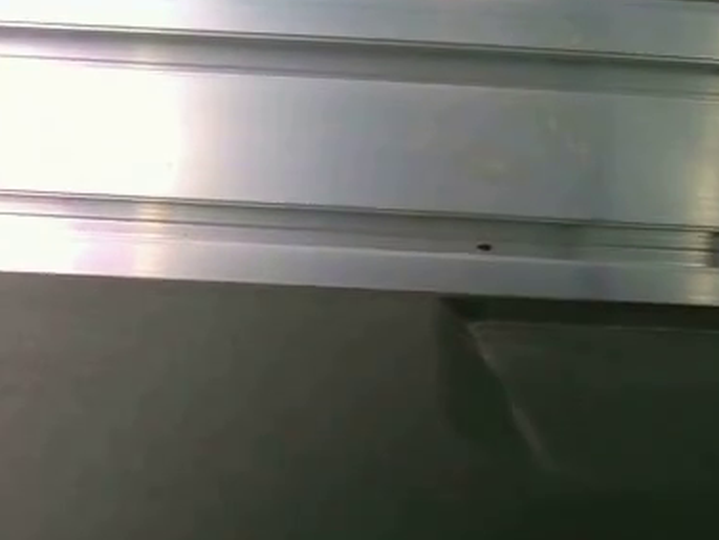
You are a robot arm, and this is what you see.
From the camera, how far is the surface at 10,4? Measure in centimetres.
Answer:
That's 19.2cm.
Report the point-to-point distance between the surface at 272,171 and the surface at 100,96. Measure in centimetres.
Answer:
The distance is about 4.7cm.
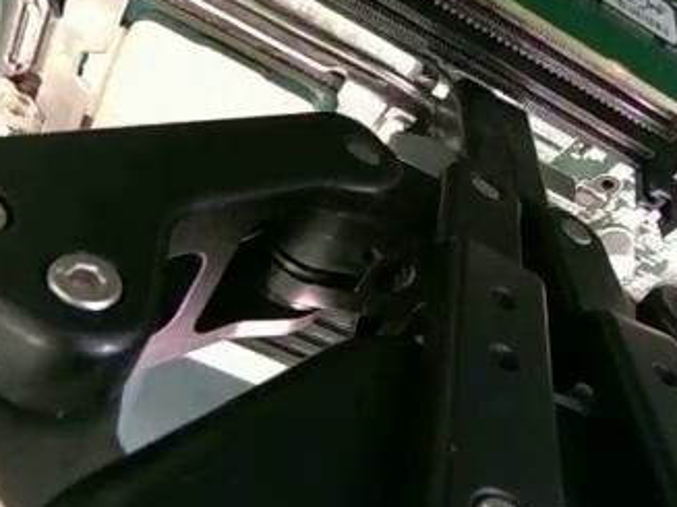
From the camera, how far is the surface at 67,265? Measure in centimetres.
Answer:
That's 7.5cm.
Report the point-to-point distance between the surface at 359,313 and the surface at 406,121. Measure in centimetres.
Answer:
The distance is about 6.0cm.
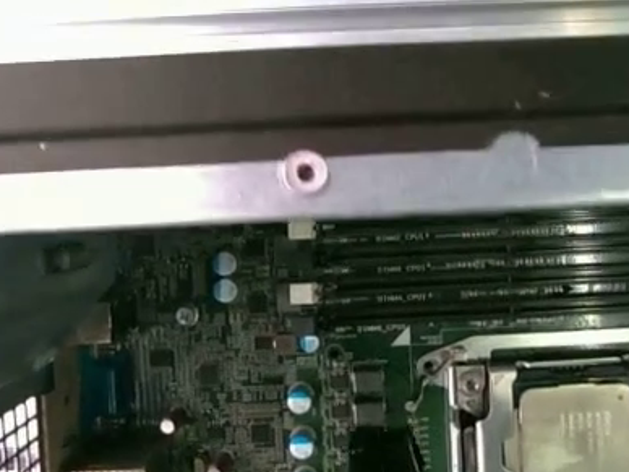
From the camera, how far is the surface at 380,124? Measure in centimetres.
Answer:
That's 6.9cm.
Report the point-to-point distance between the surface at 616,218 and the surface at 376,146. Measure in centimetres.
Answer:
The distance is about 17.2cm.
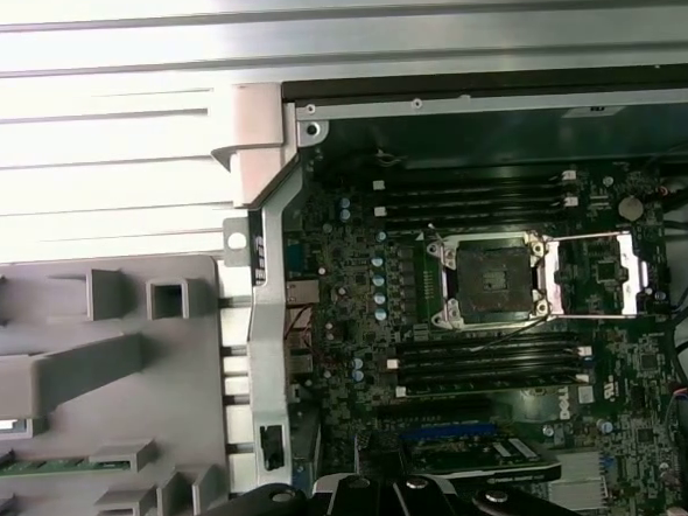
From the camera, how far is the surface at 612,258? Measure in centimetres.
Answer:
That's 36.6cm.
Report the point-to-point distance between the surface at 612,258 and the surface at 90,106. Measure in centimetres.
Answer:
The distance is about 44.7cm.
